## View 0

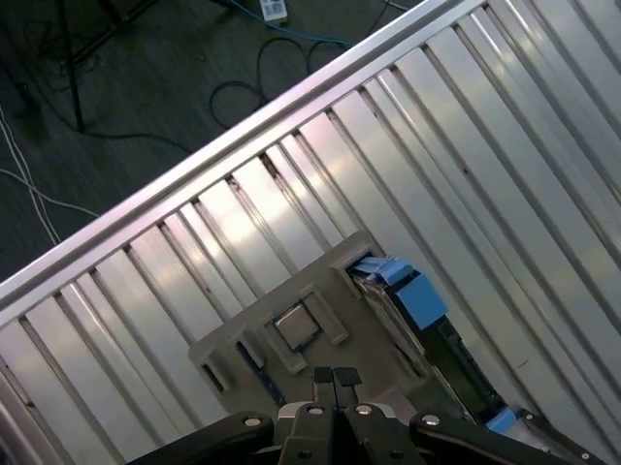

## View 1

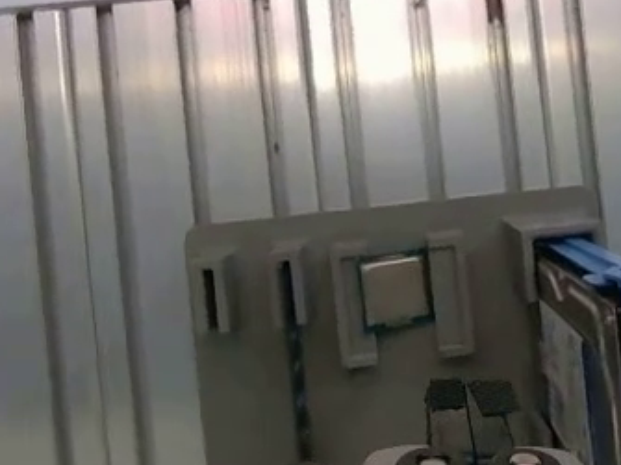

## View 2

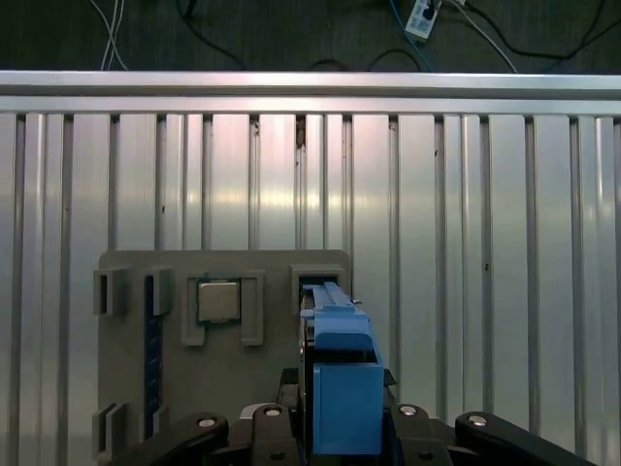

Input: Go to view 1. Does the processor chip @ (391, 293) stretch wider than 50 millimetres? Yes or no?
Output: no
